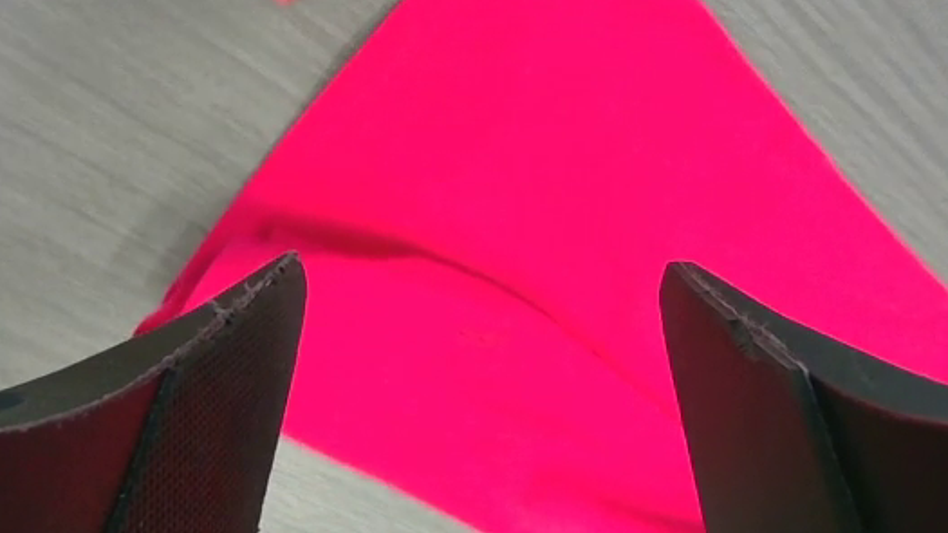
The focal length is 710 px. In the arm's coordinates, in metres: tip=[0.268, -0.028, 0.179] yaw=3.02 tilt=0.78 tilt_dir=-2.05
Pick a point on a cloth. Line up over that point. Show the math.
Cloth: at (549, 129)
Where the gripper would land: (366, 170)
Gap right in the image ≈ 0.084 m
Gap up in the image ≈ 0.015 m
Image right, in the arm's axes = (cos(yaw), sin(yaw)) = (cos(3.02), sin(3.02)) = (-0.993, 0.121)
Image up, in the arm's axes = (-sin(yaw), cos(yaw)) = (-0.121, -0.993)
Move = gap right * image right + gap up * image up = 0.084 * (-0.993, 0.121) + 0.015 * (-0.121, -0.993) = (-0.085, -0.005) m
Target = tip + move = (0.268, -0.028) + (-0.085, -0.005) = (0.183, -0.033) m
Length of the move = sqrt((-0.085)^2 + (-0.005)^2) = 0.085 m
Lined up before moving (within 0.02 m)? 0.085 >= 0.02, so no
